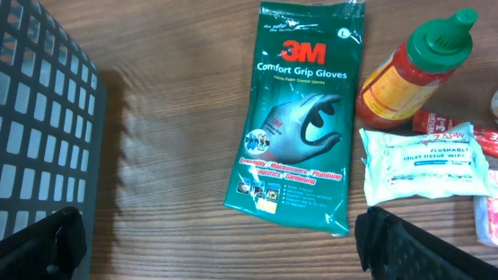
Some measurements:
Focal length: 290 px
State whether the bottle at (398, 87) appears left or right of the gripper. right
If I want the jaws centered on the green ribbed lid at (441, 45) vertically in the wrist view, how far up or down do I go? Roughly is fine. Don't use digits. three centimetres up
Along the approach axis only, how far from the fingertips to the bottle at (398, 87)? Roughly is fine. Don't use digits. eighteen centimetres
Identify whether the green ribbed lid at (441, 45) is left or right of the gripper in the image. right
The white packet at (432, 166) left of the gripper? no
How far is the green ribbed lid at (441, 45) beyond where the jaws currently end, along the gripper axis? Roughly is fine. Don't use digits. fourteen centimetres
